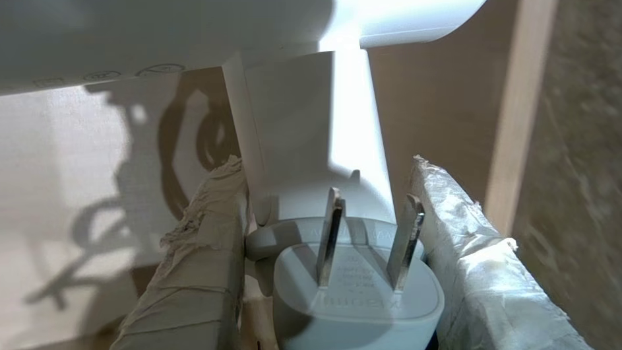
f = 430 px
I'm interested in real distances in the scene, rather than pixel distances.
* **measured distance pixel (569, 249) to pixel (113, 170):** 30.4 cm
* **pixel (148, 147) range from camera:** 25.9 cm
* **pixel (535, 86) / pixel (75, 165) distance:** 30.8 cm
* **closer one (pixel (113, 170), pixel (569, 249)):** Pixel (113, 170)
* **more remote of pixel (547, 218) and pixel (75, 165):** Pixel (547, 218)
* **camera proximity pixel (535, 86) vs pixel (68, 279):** Pixel (68, 279)
